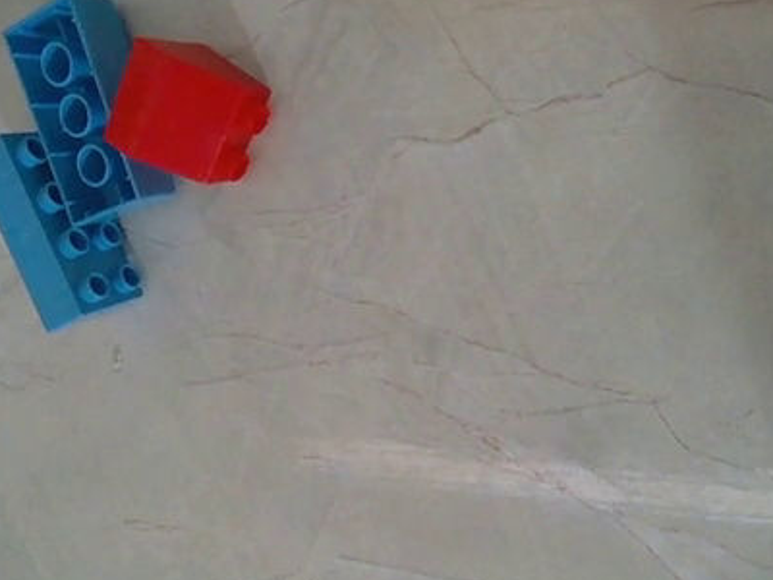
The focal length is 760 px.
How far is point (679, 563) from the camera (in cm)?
21.9
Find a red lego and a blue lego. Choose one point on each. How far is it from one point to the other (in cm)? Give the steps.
Red lego: at (188, 113), depth ≈ 21.6 cm
Blue lego: at (76, 269), depth ≈ 25.2 cm
Offset across the image ≈ 6.0 cm
Depth offset = 25.2 - 21.6 = 3.6 cm
Total distance = √(offset across the image² + depth offset²) = √(6.0² + 3.6²) = 7.0 cm
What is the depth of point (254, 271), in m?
0.252
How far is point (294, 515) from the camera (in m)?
0.276
